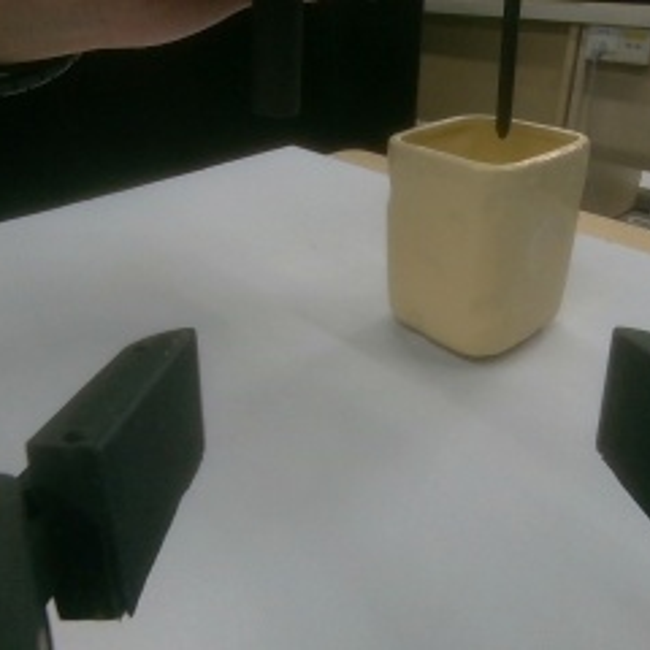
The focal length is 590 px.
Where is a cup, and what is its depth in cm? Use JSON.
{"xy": [486, 190], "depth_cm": 27.1}
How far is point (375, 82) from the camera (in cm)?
129.0
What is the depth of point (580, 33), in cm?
149.5
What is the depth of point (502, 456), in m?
0.271
